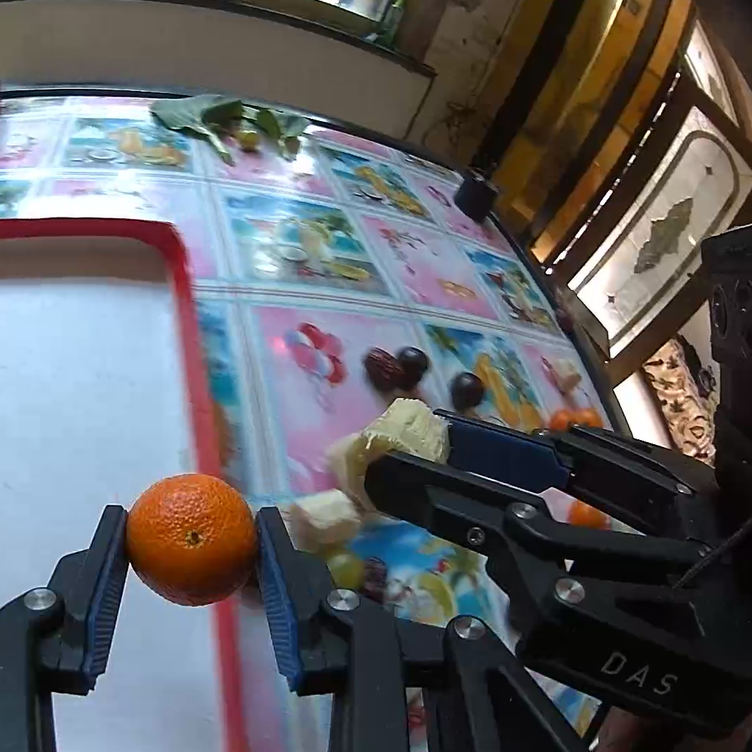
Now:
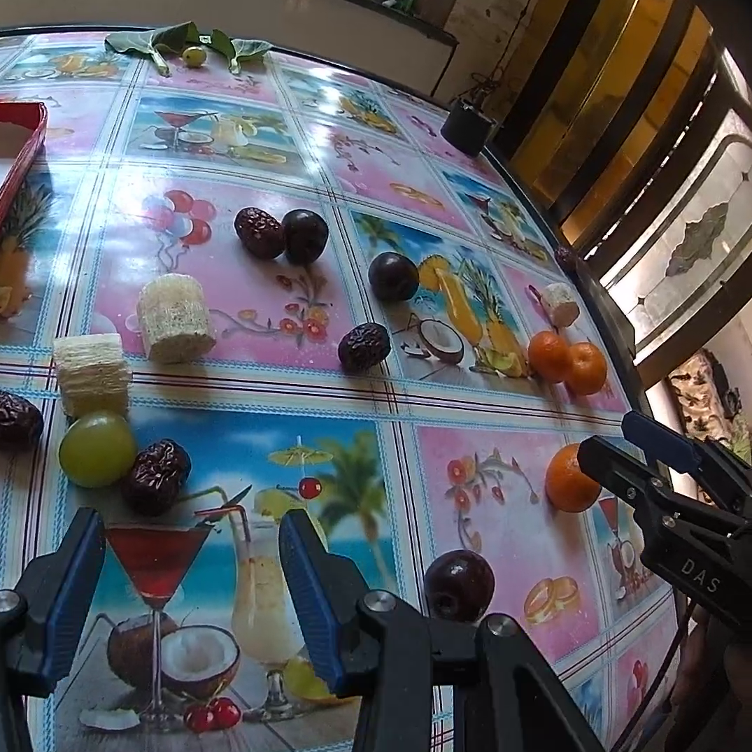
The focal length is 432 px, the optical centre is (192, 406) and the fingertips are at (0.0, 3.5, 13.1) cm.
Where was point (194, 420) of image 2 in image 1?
[374, 534]
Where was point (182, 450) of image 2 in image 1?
[382, 561]
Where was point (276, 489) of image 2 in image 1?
[426, 571]
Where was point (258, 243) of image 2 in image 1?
[385, 381]
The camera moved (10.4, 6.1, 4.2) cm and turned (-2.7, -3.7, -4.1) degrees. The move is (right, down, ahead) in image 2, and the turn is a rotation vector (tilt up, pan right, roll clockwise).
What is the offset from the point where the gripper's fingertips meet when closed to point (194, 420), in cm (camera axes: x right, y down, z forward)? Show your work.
Same point in image 1: (374, 534)
Lens distortion: too large to triangulate
Depth by eye ≈ 15.9 cm
Right of the camera = (x − centre x) × depth / focal length = (194 − 192) × 15.9 / 432 = 0.1 cm
Down from the camera = (y − centre y) × depth / focal length = (420 − 406) × 15.9 / 432 = 0.5 cm
From the fingertips = (right, down, depth) − fingertips = (0.1, 0.5, 15.9) − (0.0, 3.5, 13.1) = (0.1, -3.0, 2.8) cm
Between the fingers? no
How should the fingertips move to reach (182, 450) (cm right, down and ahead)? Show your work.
Same point in image 1: (382, 561)
Lens distortion: too large to triangulate
Depth by eye ≈ 14.0 cm
Right of the camera = (x − centre x) × depth / focal length = (182 − 192) × 14.0 / 432 = -0.3 cm
Down from the camera = (y − centre y) × depth / focal length = (450 − 406) × 14.0 / 432 = 1.4 cm
From the fingertips = (right, down, depth) − fingertips = (-0.3, 1.4, 14.0) − (0.0, 3.5, 13.1) = (-0.3, -2.1, 0.9) cm
Between the fingers? maybe
